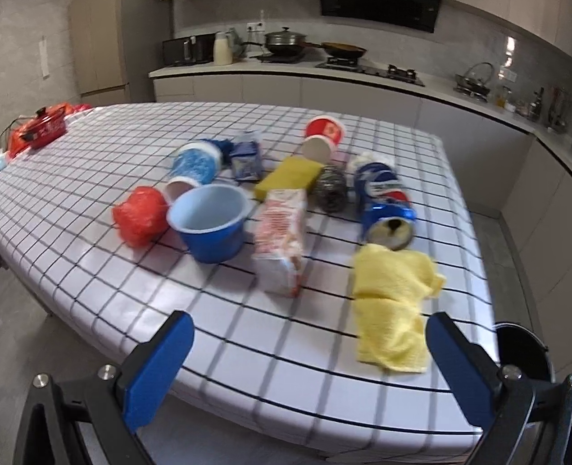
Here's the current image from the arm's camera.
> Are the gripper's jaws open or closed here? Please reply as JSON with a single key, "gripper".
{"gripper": "open"}
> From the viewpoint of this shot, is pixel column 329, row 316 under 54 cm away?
Yes.
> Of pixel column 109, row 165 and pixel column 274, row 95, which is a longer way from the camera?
pixel column 274, row 95
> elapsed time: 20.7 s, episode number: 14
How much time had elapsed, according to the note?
The elapsed time was 20.7 s.
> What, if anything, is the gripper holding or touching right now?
Nothing
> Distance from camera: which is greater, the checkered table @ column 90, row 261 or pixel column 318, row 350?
checkered table @ column 90, row 261
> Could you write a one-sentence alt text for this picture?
A robot gripper faces a kitchen table with a grid-patterned top, scattered with cups, a can, a yellow cloth and other small items.
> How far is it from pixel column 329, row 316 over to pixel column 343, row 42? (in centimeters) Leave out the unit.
220.4
